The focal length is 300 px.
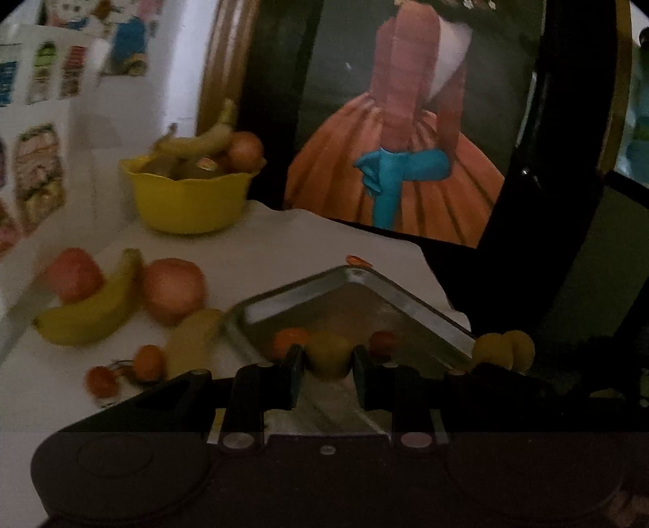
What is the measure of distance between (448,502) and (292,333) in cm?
21.9

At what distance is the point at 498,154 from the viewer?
71.1 centimetres

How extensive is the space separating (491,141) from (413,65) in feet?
0.987

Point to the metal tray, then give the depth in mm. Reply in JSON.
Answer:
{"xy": [426, 309], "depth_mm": 336}

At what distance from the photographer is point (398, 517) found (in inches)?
1.49

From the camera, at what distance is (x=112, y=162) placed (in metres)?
0.328

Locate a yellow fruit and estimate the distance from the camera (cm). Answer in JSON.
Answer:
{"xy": [327, 358], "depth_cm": 13.9}

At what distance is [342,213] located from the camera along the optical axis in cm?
80.7

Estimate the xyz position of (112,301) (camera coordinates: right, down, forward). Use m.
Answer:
(-0.195, 0.020, 0.227)

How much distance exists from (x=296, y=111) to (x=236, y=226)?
381mm

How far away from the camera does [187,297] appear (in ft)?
0.807

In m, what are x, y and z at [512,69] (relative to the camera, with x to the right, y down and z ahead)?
(0.517, -0.581, 0.570)

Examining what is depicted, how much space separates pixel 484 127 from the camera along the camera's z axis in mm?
672

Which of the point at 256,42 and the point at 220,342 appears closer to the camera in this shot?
the point at 220,342

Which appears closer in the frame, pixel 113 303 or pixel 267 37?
pixel 113 303

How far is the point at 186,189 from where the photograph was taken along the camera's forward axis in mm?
331

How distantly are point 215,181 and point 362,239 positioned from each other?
0.277m

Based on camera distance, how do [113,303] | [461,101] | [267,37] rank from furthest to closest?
[461,101], [267,37], [113,303]

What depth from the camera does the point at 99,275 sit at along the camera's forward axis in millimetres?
233
